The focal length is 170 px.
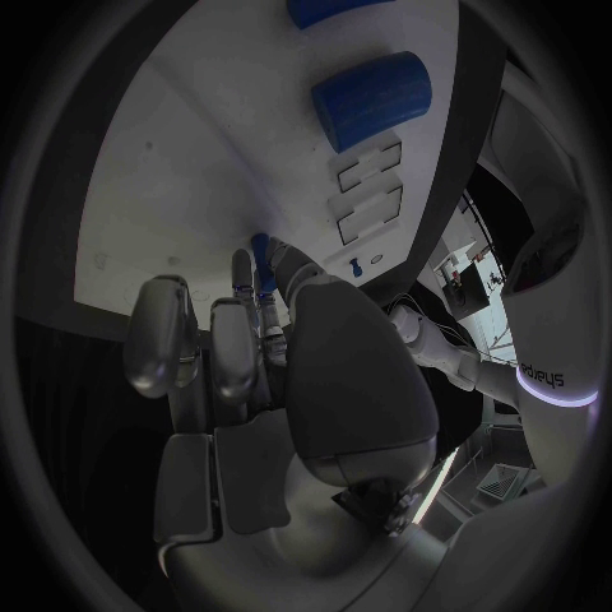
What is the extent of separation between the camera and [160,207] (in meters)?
0.075

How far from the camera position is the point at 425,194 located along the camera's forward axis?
166 mm

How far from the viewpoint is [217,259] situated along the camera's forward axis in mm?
134

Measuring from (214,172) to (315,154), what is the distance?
67 mm

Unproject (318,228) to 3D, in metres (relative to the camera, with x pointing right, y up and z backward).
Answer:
(0.017, 0.063, -0.169)

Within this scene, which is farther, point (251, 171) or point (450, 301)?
point (450, 301)

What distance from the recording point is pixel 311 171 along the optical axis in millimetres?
113

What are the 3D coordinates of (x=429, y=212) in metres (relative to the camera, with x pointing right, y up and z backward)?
(0.193, 0.113, -0.203)

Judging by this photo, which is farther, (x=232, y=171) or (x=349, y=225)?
(x=349, y=225)

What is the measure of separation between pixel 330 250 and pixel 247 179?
13.8 centimetres

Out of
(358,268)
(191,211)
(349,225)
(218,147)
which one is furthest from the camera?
(358,268)

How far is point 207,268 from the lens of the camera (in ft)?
0.451

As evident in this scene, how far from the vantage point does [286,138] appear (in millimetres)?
86

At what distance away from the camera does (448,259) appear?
1273mm

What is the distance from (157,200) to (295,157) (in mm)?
90

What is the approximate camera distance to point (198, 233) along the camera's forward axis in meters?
0.105

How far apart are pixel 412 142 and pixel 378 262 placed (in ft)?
0.587

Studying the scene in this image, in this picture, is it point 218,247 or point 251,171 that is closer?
point 251,171

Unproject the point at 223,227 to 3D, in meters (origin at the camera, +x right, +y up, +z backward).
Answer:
(-0.056, 0.045, -0.111)

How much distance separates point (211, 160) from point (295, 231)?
0.099 metres

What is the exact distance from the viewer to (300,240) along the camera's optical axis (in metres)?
0.175

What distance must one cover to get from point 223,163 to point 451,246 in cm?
184.0

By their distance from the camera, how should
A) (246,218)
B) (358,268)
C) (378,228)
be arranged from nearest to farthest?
(246,218), (378,228), (358,268)
